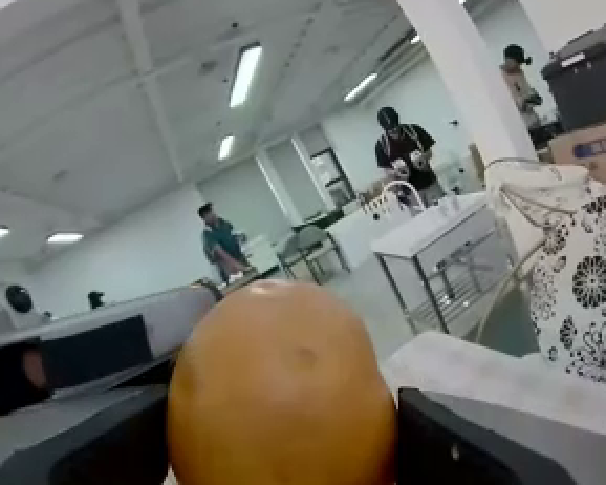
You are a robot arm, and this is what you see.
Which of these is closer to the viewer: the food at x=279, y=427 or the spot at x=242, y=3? The food at x=279, y=427 is the nearer one.
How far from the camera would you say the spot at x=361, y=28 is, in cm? I'd say 370.7 centimetres.
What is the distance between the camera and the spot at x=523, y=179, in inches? About 43.2 inches.
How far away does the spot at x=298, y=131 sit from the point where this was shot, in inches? It's about 213.2 inches away.
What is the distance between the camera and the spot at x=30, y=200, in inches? Roughly 110.4 inches.
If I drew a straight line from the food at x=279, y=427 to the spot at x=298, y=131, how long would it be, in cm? Roughly 571.5 centimetres.
